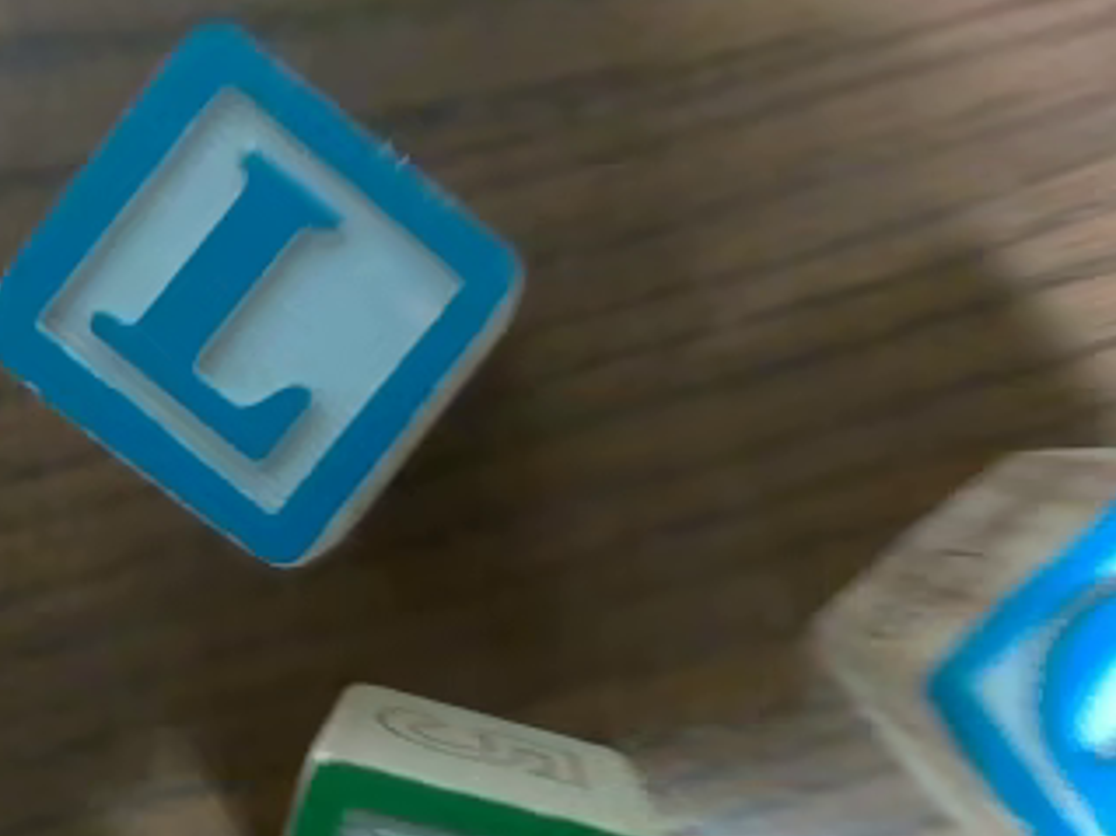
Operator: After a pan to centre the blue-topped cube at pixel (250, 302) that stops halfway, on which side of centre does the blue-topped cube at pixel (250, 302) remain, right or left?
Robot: left
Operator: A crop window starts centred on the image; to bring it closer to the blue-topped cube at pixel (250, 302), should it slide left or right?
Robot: left
